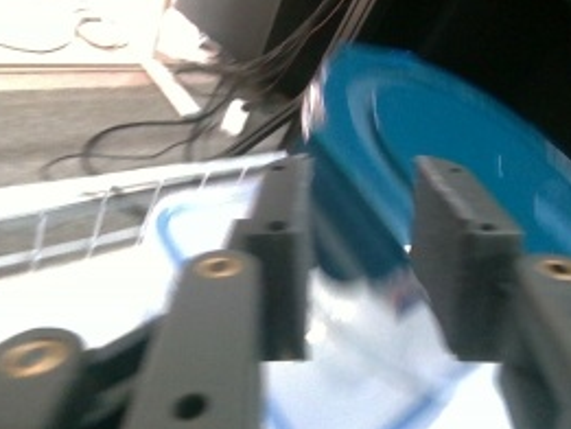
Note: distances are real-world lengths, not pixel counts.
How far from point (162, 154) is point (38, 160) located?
37.5 centimetres

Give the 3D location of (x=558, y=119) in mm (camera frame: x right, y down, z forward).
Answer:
(658, -230, 1080)

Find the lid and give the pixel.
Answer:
(478, 152)

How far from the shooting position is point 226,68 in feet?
6.976

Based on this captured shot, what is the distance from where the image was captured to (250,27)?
6.001ft

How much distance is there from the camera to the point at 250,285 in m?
0.073

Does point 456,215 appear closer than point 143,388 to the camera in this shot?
No

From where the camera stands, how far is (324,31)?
1.766 metres

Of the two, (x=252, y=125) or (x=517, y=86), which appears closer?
(x=517, y=86)

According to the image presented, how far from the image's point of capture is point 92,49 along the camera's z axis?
188.2 cm

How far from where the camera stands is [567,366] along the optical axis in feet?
0.173

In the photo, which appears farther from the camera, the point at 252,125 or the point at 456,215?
the point at 252,125

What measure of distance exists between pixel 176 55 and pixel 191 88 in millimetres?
204

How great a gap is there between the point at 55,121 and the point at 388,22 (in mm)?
1080

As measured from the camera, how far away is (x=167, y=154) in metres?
1.650

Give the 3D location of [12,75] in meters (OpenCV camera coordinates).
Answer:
(-0.880, -0.451, 1.613)

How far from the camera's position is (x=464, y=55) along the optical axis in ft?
4.176

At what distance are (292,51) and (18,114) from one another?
965 millimetres
